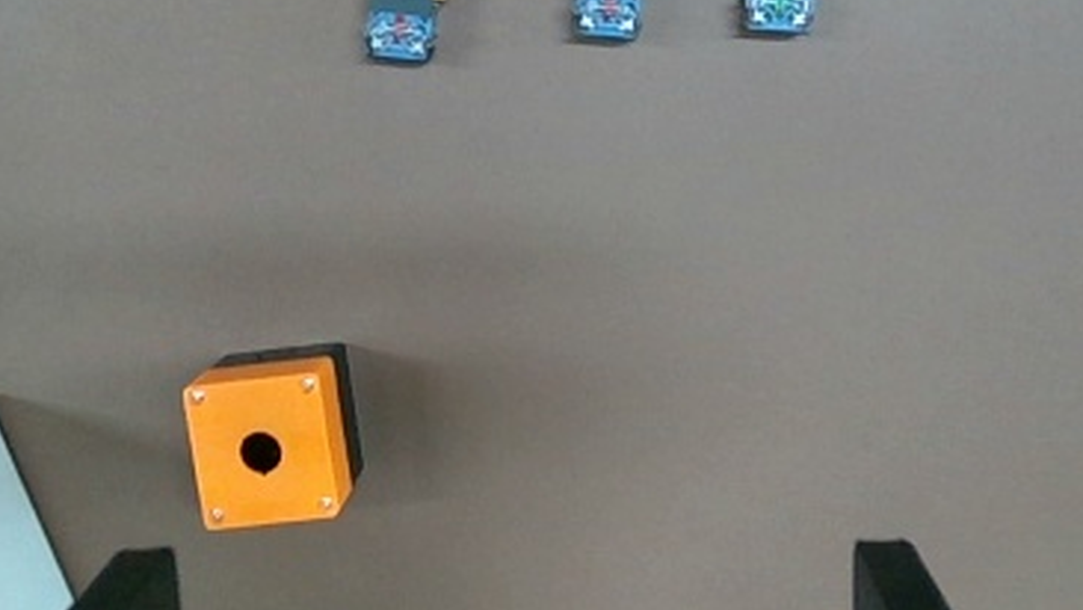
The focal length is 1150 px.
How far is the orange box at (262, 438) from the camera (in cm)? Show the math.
Real size ≈ 8.5 cm
Endpoints: (191, 445), (356, 429)
Size in pixels = √((356 - 191)² + (445 - 429)²) = 166 px
Distance from the camera = focal length × real size / size in pixels = 1150 × 8.5 / 166 = 58.9 cm
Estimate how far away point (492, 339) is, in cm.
64.7
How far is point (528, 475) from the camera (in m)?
0.655
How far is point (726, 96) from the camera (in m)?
0.632
